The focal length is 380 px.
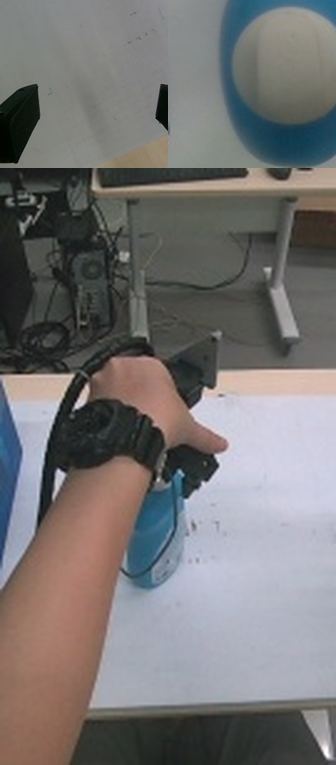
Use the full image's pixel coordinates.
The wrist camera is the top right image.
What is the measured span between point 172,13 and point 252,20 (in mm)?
206

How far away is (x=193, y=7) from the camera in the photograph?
29.3 centimetres

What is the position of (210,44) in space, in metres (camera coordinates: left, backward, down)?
(0.032, -0.298, -0.031)

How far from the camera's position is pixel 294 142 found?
0.126 m

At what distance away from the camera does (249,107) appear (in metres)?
0.110

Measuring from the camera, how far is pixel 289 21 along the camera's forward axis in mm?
93

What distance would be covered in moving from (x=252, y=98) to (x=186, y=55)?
0.674ft

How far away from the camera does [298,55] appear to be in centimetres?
9.5

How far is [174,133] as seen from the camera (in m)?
0.318

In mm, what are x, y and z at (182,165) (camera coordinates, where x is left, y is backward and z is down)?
(56, -323, 66)

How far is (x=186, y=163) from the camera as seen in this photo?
0.323m

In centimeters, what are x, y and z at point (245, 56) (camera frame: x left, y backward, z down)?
(0.2, -10.1, -0.7)

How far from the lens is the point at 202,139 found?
0.316m

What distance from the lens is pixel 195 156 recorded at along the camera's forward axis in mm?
320
